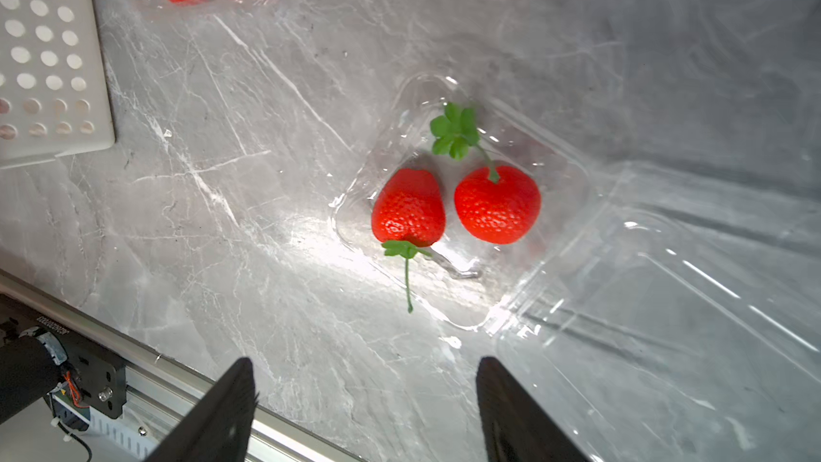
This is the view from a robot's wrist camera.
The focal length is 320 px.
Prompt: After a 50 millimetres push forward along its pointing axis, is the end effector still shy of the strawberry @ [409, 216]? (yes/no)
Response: Yes.

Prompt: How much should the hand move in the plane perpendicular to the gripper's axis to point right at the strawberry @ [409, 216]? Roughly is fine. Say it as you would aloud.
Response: Twenty-one millimetres to the right, three millimetres up.

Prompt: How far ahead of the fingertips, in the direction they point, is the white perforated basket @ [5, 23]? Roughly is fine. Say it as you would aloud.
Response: One hundred fifty-two millimetres.

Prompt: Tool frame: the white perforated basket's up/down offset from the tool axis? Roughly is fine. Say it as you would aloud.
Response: Eighty-five millimetres up.

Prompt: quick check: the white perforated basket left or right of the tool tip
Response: Left.

